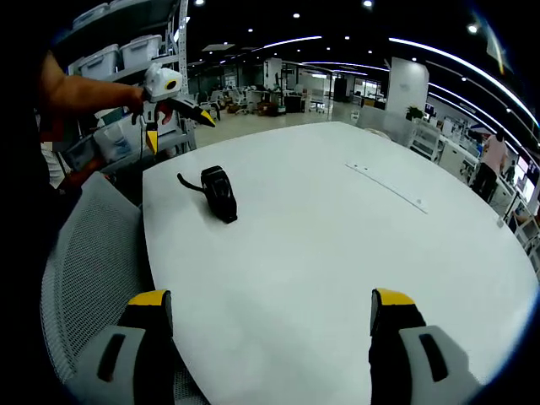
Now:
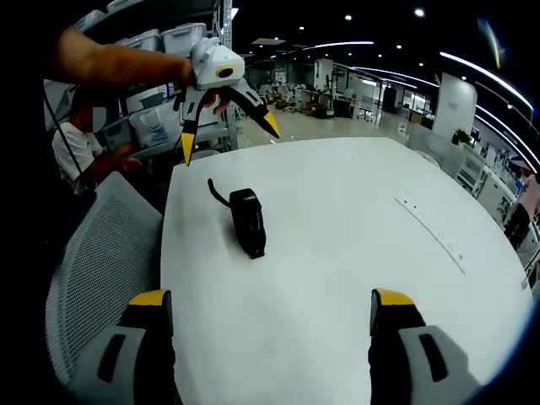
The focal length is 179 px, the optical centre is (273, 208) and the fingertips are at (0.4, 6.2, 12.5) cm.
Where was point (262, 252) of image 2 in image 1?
[235, 216]
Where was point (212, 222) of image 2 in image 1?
[187, 204]
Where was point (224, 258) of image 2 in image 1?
[202, 228]
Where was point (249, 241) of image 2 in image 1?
[222, 209]
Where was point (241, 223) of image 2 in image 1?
[213, 192]
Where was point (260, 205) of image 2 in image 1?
[227, 177]
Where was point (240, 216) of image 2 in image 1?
[211, 187]
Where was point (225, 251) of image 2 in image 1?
[202, 222]
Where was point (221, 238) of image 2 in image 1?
[197, 214]
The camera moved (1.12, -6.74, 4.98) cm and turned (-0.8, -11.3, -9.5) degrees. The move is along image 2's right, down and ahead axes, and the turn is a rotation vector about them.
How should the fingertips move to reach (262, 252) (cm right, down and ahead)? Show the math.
Match in image 1: (235, 216)
Lens distortion: small
Corrected for the turn = (235, 216) rotated by (0.8, 11.3, 9.5) degrees = (270, 210)
Disparity in y = 210 - 252 = -42 px
Pixels from centre = 210 - 208 = 2 px
Depth = (focal length × move down - pixels from centre × move ahead) / disparity = (179 × (-6.74) - 2 × 4.98) / (-42) = (-1206.46 - 9.96) / (-42) = -1216.42 / (-42) = 29.0 cm
Right of the camera ≈ -1.7 cm
Down from the camera ≈ 7.3 cm
From the fingertips = (right, down, depth) - fingertips = (-1.7, 7.3, 29.0) - (0.4, 6.2, 12.5) = (-2.1, 1.1, 16.5) cm
Between the fingers? no
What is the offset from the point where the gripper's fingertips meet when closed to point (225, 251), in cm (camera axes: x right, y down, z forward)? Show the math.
Match in image 1: (202, 222)
Lens distortion: small
Corrected for the turn = (202, 222) rotated by (0.8, 11.3, 9.5) degrees = (239, 210)
Disparity in y = 210 - 251 = -41 px
Pixels from centre = 210 - 208 = 2 px
Depth = (focal length × move down - pixels from centre × move ahead) / disparity = (179 × (-6.74) - 2 × 4.98) / (-41) = (-1206.46 - 9.96) / (-41) = -1216.42 / (-41) = 29.7 cm
Right of the camera ≈ -8.3 cm
Down from the camera ≈ 7.5 cm
From the fingertips = (right, down, depth) - fingertips = (-8.3, 7.5, 29.7) - (0.4, 6.2, 12.5) = (-8.7, 1.3, 17.2) cm
Between the fingers? no
